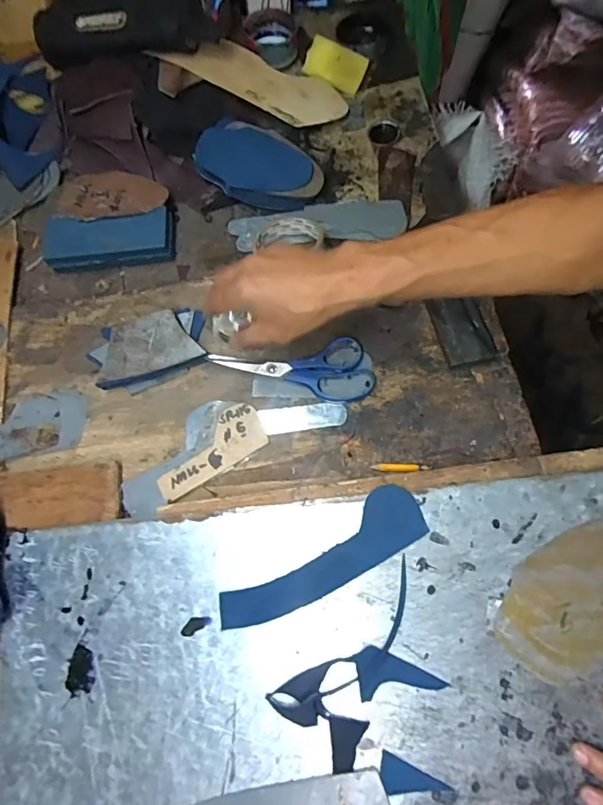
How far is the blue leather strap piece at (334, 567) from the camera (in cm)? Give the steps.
Edges: (221, 627), (417, 501)
Real size ≈ 21.5 cm
Size in pixels = √((417 - 221)² + (627 - 501)²) = 233 px
Focal length ≈ 450 px
Distance = focal length × real size / size in pixels = 450 × 21.5 / 233 = 41.5 cm
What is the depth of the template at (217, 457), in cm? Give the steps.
Edges: (158, 487), (259, 417)
Real size ≈ 13.0 cm
Size in pixels = √((259 - 158)² + (487 - 417)²) = 123 px
Distance = focal length × real size / size in pixels = 450 × 13.0 / 123 = 47.6 cm
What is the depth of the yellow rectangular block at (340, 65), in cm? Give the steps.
Edges: (307, 51), (363, 80)
Real size ≈ 8.9 cm
Size in pixels = √((363 - 307)² + (80 - 51)²) = 63 px
Distance = focal length × real size / size in pixels = 450 × 8.9 / 63 = 63.6 cm
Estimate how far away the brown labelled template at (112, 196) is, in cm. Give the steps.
Edges: (55, 204), (168, 190)
Real size ≈ 14.5 cm
Size in pixels = √((168 - 55)² + (204 - 190)²) = 114 px
Distance = focal length × real size / size in pixels = 450 × 14.5 / 114 = 57.2 cm
